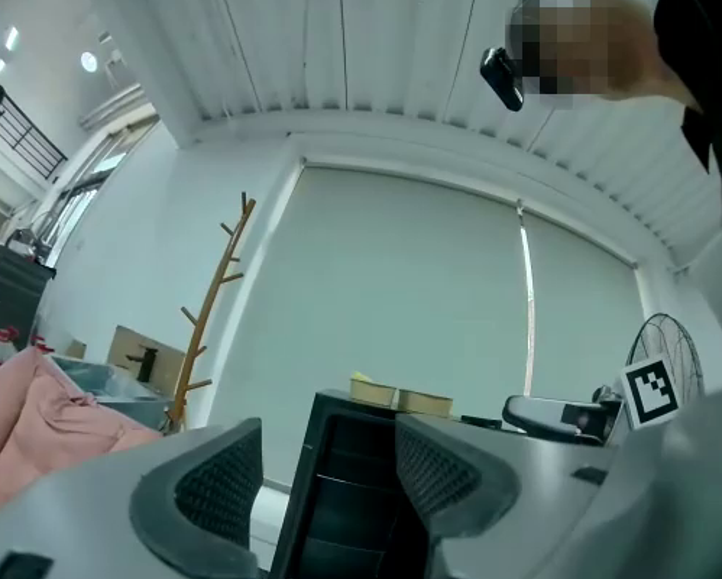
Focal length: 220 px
What's the 3D distance the containers at (421, 403) to the spot at pixel (421, 174) (feet)? Leave out the unit.
5.2
Checking: how far is the spot at pixel (387, 364) from my camera right now (feet)? Leave out the unit.
3.5
Taking 3 ft as the threshold, is the spot at pixel (495, 241) beyond it from the camera? Answer yes or no.
Yes
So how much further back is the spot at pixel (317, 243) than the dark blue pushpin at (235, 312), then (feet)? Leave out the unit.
Not found
